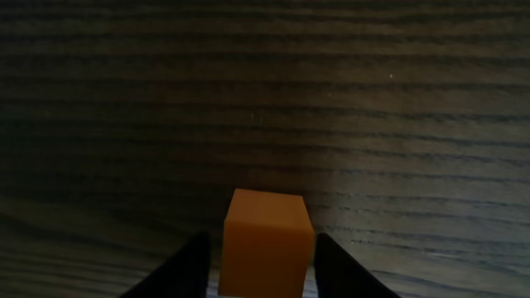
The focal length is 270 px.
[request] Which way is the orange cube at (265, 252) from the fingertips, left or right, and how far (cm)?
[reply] The left/right displacement of the orange cube at (265, 252) relative to the tool tip is 0.2 cm to the right.
